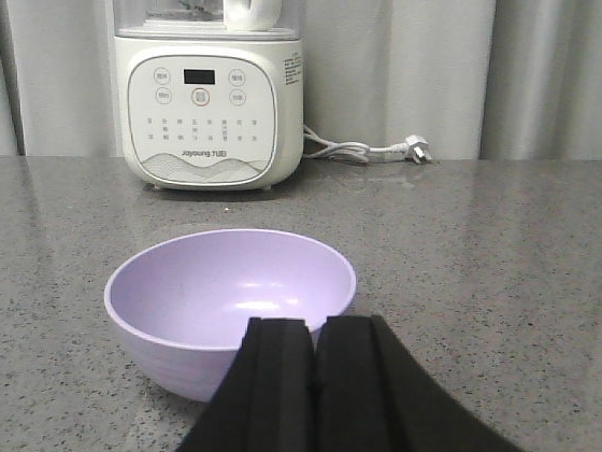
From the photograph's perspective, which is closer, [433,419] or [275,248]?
[433,419]

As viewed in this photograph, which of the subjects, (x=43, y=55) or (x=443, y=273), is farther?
(x=43, y=55)

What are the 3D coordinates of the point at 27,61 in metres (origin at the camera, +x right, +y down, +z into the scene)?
(-0.352, -0.212, 0.699)

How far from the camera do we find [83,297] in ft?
1.275

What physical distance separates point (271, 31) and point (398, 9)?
0.781ft

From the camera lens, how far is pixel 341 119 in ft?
2.404

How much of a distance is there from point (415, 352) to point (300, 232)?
197mm

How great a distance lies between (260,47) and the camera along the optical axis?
525mm

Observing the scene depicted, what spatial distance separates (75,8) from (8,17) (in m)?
0.086

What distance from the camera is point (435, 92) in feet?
2.357

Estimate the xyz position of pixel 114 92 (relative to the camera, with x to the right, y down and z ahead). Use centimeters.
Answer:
(-24.8, -17.9, 72.0)

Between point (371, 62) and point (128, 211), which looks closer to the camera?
point (128, 211)

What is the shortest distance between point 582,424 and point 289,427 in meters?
0.250

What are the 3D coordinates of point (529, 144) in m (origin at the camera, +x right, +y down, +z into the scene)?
(0.322, -0.115, 0.745)

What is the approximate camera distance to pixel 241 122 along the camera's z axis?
21.18 inches

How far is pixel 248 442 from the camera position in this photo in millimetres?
76

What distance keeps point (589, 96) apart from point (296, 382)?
806 mm

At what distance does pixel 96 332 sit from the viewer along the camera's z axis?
0.348 m

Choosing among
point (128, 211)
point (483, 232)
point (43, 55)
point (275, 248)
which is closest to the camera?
point (275, 248)

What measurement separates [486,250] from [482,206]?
11.7cm

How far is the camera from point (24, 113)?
0.726 meters

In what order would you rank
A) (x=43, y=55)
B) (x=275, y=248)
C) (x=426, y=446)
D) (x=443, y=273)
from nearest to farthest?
(x=426, y=446) → (x=275, y=248) → (x=443, y=273) → (x=43, y=55)

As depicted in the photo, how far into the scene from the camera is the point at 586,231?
0.504m
